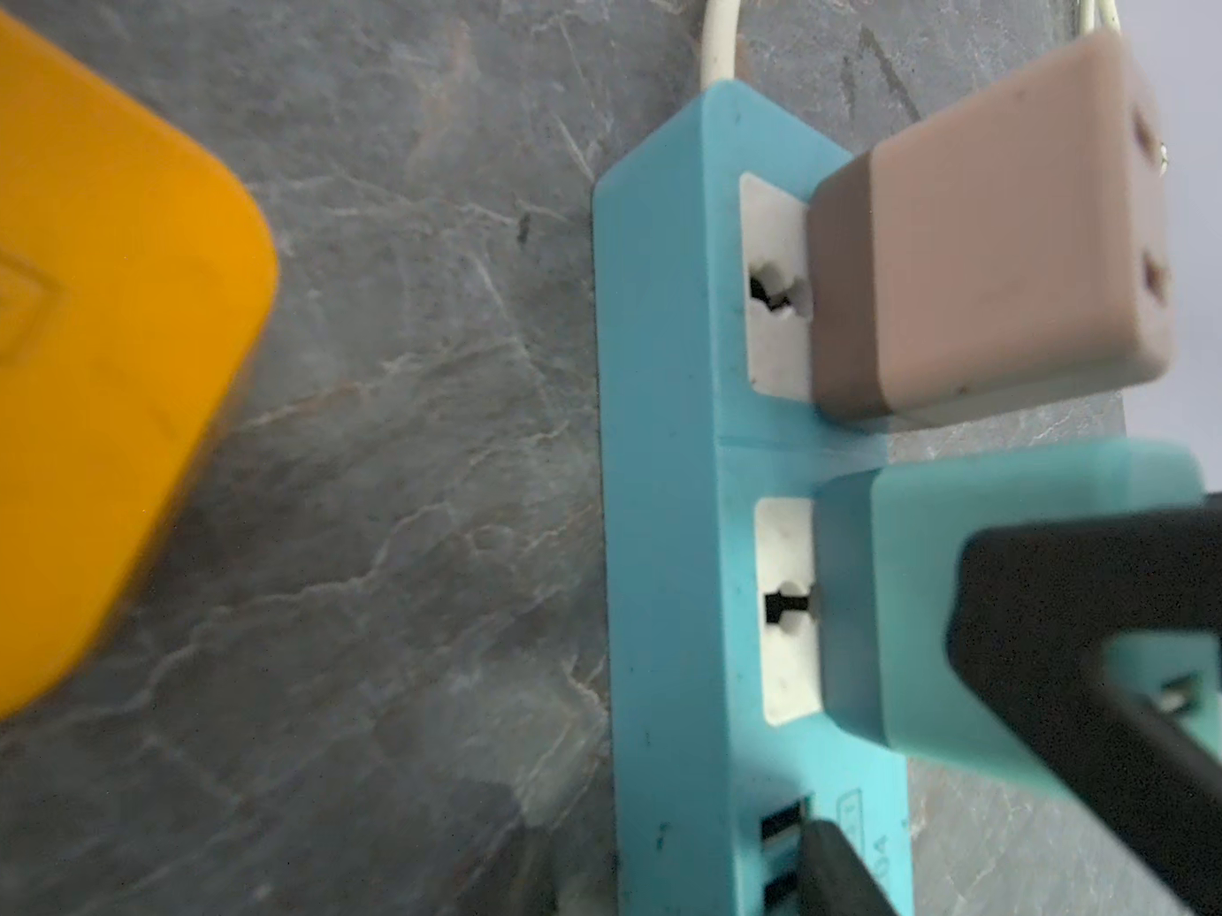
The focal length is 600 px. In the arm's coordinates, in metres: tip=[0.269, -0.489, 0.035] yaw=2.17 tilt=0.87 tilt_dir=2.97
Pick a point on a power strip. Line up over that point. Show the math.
Power strip: pixel (737, 760)
Going straight down, the gripper lands at: (657, 866)
Error right in the picture ≈ 0.004 m
Error up in the picture ≈ 0.017 m
Picture right, in the arm's axes = (cos(yaw), sin(yaw)) = (cos(2.17), sin(2.17)) = (-0.564, 0.826)
Picture up, in the arm's axes = (-sin(yaw), cos(yaw)) = (-0.826, -0.564)
Move = error right × picture right + error up × picture up = 0.004 × (-0.564, 0.826) + 0.017 × (-0.826, -0.564) = (-0.016, -0.006) m
Target = tip + move = (0.269, -0.489) + (-0.016, -0.006) = (0.253, -0.495) m
Distance to move = √((-0.016)² + (-0.006)²) = 0.017 m
Already lined up (within 0.02 m)? 0.017 < 0.02, so yes
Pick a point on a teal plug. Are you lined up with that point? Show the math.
Teal plug: pixel (902, 517)
Going straight down, the gripper lands at: (657, 866)
Error right in the picture ≈ 0.020 m
Error up in the picture ≈ 0.051 m
Picture right, in the arm's axes = (cos(yaw), sin(yaw)) = (cos(2.17), sin(2.17)) = (-0.564, 0.826)
Picture up, in the arm's axes = (-sin(yaw), cos(yaw)) = (-0.826, -0.564)
Move = error right × picture right + error up × picture up = 0.020 × (-0.564, 0.826) + 0.051 × (-0.826, -0.564) = (-0.053, -0.012) m
Target = tip + move = (0.269, -0.489) + (-0.053, -0.012) = (0.216, -0.501) m
Distance to move = √((-0.053)² + (-0.012)²) = 0.054 m
Lined up (within 0.02 m)? 0.054 ≥ 0.02, so no
